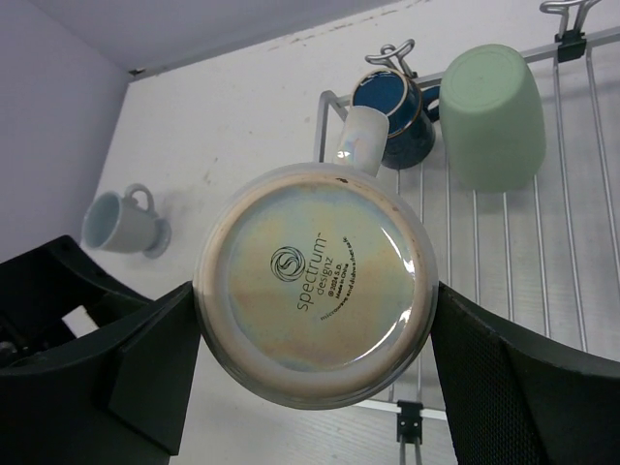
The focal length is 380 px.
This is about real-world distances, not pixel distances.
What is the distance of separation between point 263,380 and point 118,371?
5.5cm

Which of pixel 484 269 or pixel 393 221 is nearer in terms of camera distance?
pixel 393 221

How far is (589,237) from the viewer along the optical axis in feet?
1.058

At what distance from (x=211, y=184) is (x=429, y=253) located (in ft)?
1.629

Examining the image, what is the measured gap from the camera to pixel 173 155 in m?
0.641

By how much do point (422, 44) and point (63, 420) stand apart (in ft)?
1.665

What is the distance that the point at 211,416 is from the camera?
18.11 inches

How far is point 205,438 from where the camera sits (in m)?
0.455

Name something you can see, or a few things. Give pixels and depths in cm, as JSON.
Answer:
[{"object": "pale green tumbler", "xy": [491, 116], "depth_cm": 24.2}]

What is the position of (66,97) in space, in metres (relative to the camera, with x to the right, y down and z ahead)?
(-0.482, -0.271, 0.722)

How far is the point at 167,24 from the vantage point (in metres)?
0.661

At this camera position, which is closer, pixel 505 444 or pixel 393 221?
pixel 505 444

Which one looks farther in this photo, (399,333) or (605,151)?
(605,151)

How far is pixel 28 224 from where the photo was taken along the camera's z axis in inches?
26.44

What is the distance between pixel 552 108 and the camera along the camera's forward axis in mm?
365

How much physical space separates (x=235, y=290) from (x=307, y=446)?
0.327 meters

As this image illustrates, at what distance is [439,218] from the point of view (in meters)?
0.392

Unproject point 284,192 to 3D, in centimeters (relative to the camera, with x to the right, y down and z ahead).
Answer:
(-1.1, -1.6, 13.0)
